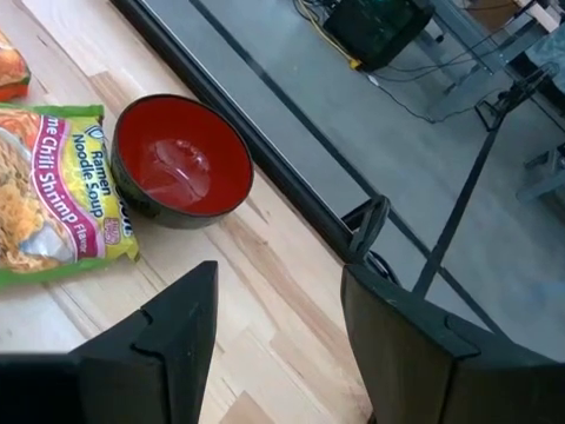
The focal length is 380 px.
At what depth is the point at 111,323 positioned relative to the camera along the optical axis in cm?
26.8

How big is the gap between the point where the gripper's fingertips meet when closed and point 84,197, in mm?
207

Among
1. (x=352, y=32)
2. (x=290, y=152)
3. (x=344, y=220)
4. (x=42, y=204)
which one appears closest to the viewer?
(x=42, y=204)

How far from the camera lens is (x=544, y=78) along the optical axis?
349.3 cm

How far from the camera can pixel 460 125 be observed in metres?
3.224

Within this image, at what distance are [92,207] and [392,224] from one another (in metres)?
1.945

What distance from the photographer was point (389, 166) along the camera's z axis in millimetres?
2333

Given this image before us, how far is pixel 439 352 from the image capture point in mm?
64

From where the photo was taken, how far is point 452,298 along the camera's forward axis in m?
2.042

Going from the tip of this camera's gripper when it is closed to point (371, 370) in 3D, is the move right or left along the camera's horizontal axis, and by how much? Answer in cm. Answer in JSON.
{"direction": "right", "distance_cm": 2.0}

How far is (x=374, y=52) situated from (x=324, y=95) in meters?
0.626

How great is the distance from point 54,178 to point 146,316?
0.232 m

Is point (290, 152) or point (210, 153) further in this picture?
point (290, 152)

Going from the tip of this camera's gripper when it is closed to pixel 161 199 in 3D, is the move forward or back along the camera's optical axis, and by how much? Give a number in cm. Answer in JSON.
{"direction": "forward", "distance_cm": 18.5}

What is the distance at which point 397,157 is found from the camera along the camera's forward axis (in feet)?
7.998

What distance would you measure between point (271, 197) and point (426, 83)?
3244 millimetres

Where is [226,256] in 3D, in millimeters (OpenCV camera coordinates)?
(-52, 41, 352)

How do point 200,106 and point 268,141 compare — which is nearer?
point 200,106

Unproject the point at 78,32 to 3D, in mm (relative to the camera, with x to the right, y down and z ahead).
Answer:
(-212, -187, 378)

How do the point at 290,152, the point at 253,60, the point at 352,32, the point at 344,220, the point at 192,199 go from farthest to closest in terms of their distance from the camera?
the point at 352,32 → the point at 253,60 → the point at 290,152 → the point at 344,220 → the point at 192,199

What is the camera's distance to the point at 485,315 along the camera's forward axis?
2.140m

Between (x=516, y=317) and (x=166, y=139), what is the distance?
2523 millimetres

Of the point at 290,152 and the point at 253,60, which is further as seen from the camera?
the point at 253,60

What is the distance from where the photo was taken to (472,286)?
2.202m

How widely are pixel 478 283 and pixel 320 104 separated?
1346mm

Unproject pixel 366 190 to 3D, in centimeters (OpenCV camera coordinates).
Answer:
(44.2, -11.6, 209.3)

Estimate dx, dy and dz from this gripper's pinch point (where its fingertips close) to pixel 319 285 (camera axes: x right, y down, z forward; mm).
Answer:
(37, 56, 289)
